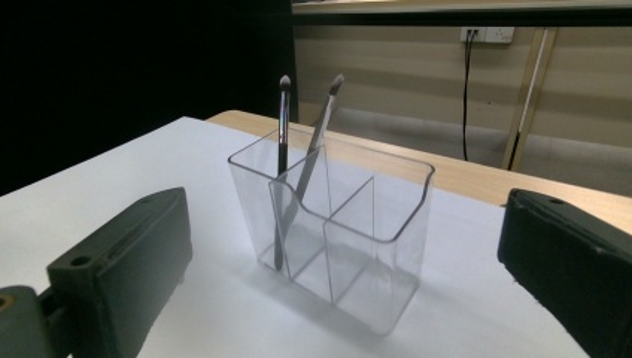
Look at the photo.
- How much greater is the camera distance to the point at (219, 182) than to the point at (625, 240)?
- 32.6 centimeters, approximately.
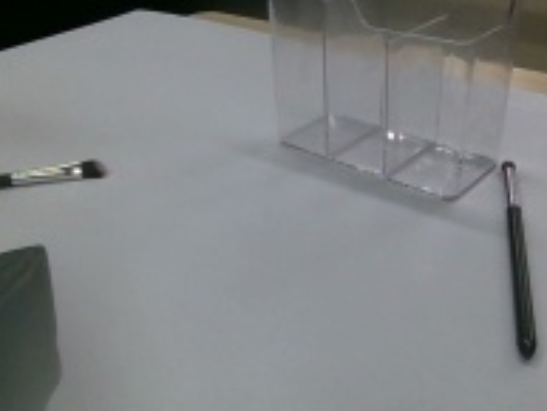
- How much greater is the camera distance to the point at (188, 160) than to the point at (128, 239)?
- 7.2 centimeters, approximately.
